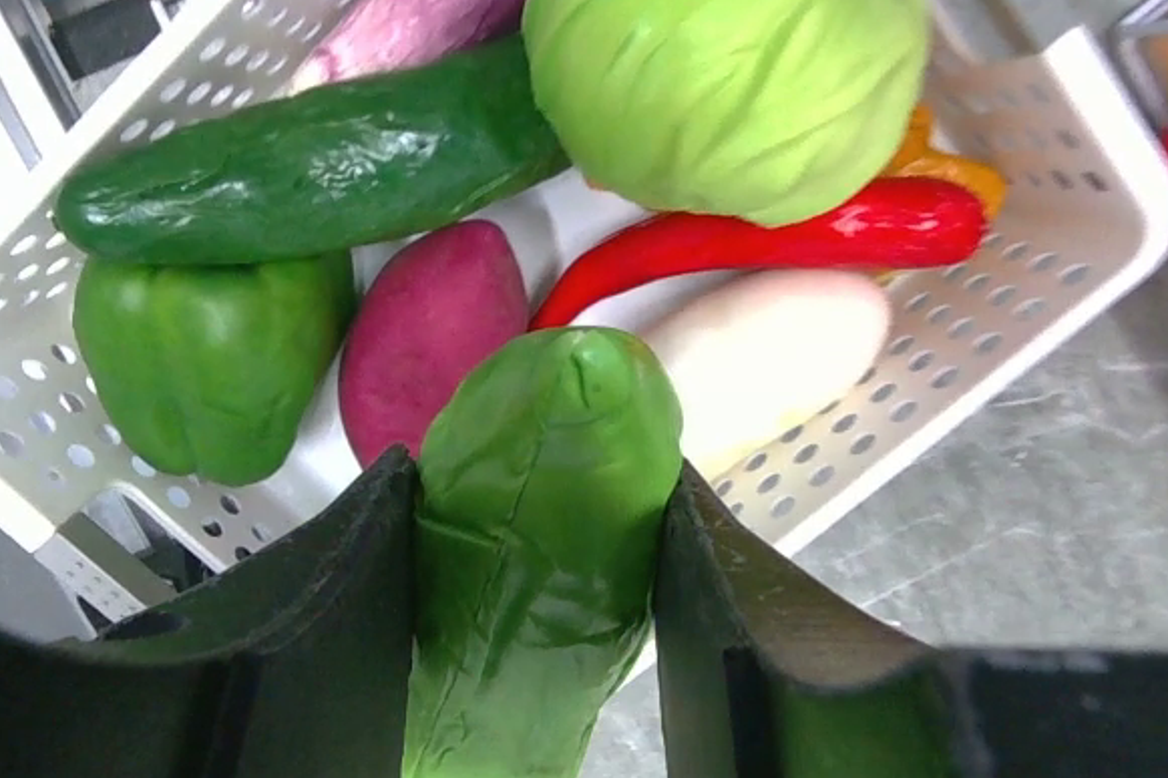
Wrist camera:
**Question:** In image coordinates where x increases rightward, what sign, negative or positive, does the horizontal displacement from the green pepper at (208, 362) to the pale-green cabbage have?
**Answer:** positive

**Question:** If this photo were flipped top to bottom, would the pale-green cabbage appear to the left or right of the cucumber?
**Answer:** right

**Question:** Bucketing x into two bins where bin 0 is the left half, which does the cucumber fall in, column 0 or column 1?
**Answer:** column 0

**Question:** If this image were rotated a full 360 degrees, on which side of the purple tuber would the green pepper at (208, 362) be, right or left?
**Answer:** left

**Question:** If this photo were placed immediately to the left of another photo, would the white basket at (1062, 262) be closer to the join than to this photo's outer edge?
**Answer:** yes

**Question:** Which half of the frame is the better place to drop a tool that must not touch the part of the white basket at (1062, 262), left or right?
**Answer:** left

